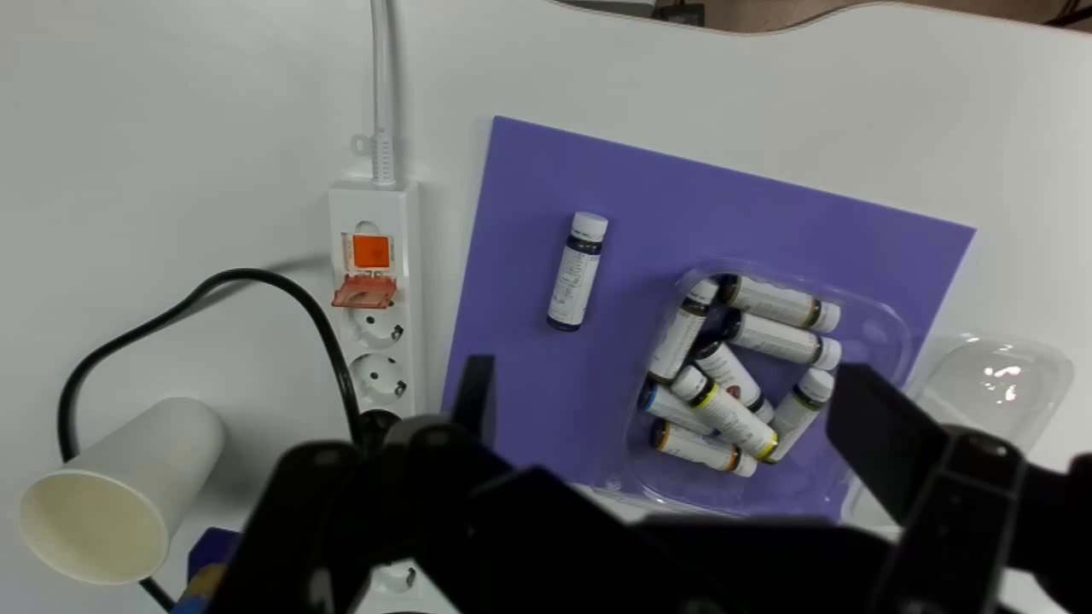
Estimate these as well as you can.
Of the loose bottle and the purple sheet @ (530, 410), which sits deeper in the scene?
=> the purple sheet
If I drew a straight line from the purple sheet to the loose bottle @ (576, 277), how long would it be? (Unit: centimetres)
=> 12 centimetres
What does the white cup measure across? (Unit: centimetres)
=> 8 centimetres
